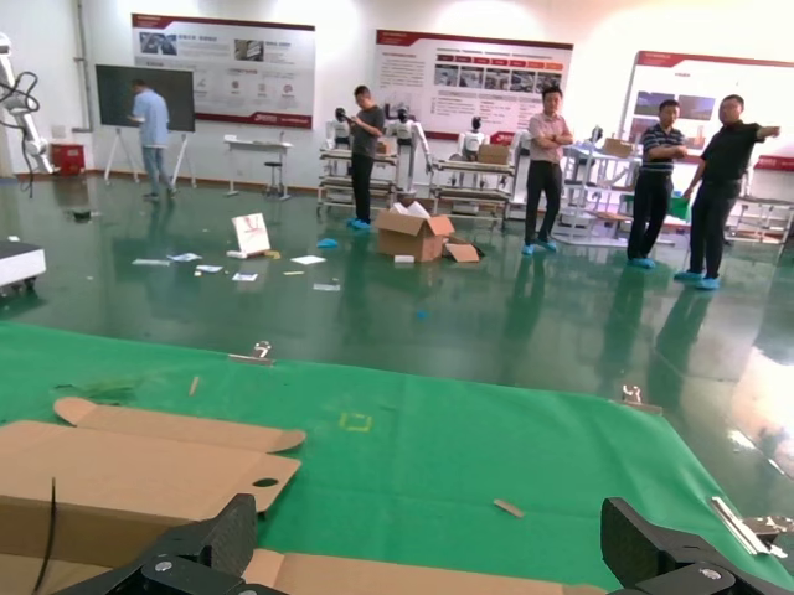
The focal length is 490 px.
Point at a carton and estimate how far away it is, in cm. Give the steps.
Position in the image: (403, 234)
Edges: (379, 234), (443, 239)
Apparent size = sqrt((443 - 379)^2 + (239 - 234)^2) = 64 px
Actual size ≈ 57.5 cm
Depth = focal length * actual size / apparent size = 490 * 57.5 / 64 = 440.2 cm
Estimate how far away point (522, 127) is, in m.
5.049
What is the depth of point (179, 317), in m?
2.716
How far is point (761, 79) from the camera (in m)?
4.457
